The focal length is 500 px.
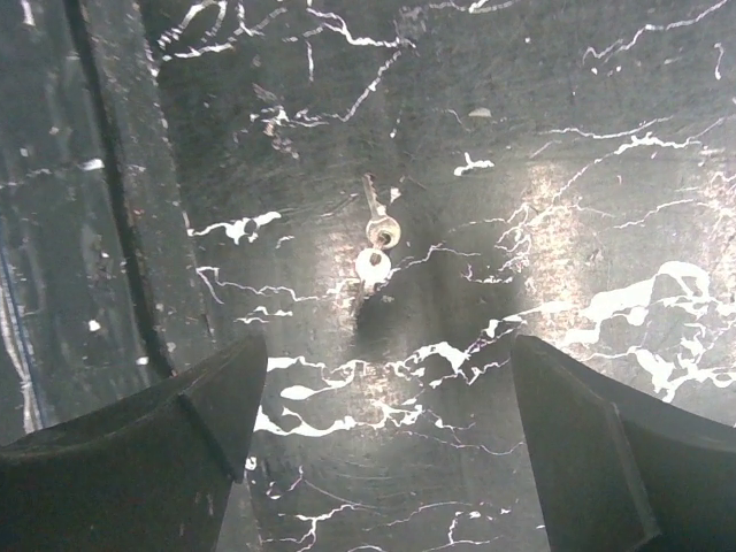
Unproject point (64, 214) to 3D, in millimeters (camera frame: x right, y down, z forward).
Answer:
(-146, -30, 248)

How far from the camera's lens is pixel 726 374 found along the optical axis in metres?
0.19

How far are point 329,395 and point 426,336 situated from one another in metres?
0.05

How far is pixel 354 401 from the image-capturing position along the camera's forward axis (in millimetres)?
225

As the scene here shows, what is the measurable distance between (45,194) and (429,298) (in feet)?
0.63

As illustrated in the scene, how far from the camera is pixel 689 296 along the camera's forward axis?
7.66 inches

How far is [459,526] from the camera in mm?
220

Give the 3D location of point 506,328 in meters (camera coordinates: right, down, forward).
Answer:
(0.059, 0.022, 0.210)

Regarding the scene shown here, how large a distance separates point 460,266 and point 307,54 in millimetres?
112

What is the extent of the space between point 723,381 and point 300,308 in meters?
0.18

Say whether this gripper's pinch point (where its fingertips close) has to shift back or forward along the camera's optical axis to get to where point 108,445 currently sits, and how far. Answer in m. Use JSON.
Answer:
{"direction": "back", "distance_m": 0.077}

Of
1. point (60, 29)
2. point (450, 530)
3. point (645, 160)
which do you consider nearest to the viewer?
point (645, 160)

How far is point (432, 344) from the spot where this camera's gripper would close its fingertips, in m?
0.07

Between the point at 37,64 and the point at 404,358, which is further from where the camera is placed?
the point at 37,64

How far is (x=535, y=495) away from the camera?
0.699 feet

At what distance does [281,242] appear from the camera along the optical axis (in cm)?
22.6

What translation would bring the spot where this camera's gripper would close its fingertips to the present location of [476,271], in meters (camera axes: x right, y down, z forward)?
(0.040, -0.022, 0.061)

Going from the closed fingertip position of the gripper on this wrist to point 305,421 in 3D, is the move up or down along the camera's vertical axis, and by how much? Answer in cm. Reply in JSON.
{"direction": "down", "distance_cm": 4.6}

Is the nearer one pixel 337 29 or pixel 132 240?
pixel 337 29

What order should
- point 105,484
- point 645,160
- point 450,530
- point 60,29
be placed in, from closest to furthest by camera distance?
point 105,484 < point 645,160 < point 450,530 < point 60,29

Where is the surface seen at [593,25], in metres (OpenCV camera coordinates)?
(0.090, -0.100, 0.194)

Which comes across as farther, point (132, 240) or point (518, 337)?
point (132, 240)

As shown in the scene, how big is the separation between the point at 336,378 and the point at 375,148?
103mm

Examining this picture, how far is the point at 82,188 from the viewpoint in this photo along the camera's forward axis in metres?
0.25

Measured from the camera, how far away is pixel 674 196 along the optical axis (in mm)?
193

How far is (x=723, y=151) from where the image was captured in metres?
0.19

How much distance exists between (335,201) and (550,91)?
3.95 inches
